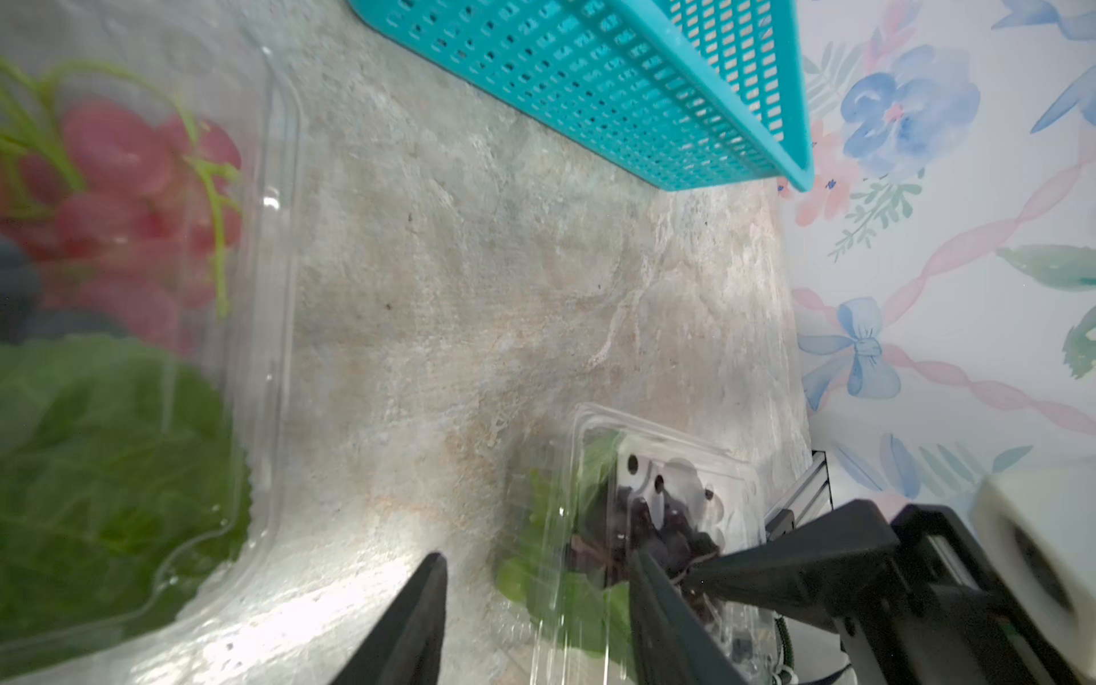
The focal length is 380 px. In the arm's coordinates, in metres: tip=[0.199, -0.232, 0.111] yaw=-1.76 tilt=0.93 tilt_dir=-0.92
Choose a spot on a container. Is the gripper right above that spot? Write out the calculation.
Container: at (625, 486)
Spot straight below the gripper: (391, 504)
Gap right in the image ≈ 0.071 m
Gap up in the image ≈ 0.008 m
Image right, in the arm's axes = (cos(yaw), sin(yaw)) = (cos(-1.76), sin(-1.76)) = (-0.188, -0.982)
Image up, in the arm's axes = (-sin(yaw), cos(yaw)) = (0.982, -0.188)
Move = gap right × image right + gap up × image up = 0.071 × (-0.188, -0.982) + 0.008 × (0.982, -0.188) = (-0.005, -0.071) m
New position = tip + move = (0.199, -0.232) + (-0.005, -0.071) = (0.194, -0.303) m
Length of the move = √((-0.005)² + (-0.071)²) = 0.071 m
Lined up (within 0.02 m)? 0.071 ≥ 0.02, so no
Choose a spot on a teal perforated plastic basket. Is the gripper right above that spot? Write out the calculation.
Teal perforated plastic basket: at (668, 84)
Spot straight below the gripper: (391, 504)
Gap right in the image ≈ 0.090 m
Gap up in the image ≈ 0.187 m
Image right, in the arm's axes = (cos(yaw), sin(yaw)) = (cos(-1.76), sin(-1.76)) = (-0.188, -0.982)
Image up, in the arm's axes = (-sin(yaw), cos(yaw)) = (0.982, -0.188)
Move = gap right × image right + gap up × image up = 0.090 × (-0.188, -0.982) + 0.187 × (0.982, -0.188) = (0.167, -0.124) m
New position = tip + move = (0.199, -0.232) + (0.167, -0.124) = (0.366, -0.356) m
Length of the move = √(0.167² + (-0.124)²) = 0.208 m
Lined up (within 0.02 m)? 0.208 ≥ 0.02, so no
